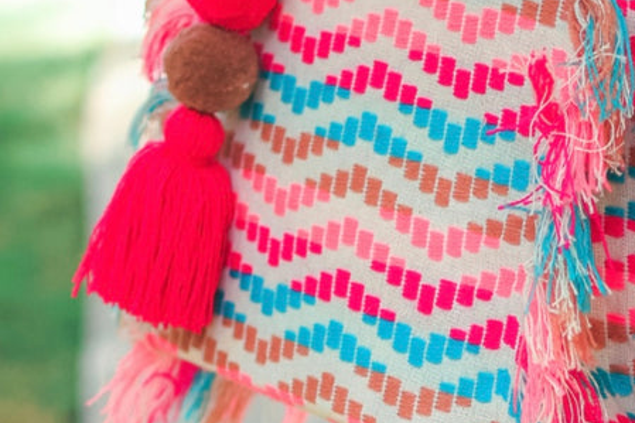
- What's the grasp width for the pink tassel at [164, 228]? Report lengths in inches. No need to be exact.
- Just about 2in.
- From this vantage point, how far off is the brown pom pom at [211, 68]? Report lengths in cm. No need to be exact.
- It's roughly 81cm from the lens.
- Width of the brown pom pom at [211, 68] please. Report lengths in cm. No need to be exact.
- roughly 3cm
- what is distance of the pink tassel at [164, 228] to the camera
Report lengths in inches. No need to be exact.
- Looks like 33in.
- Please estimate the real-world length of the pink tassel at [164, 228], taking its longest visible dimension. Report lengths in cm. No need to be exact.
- It's 8cm long.
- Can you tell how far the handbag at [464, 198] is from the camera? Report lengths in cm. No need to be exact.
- Approximately 76cm.
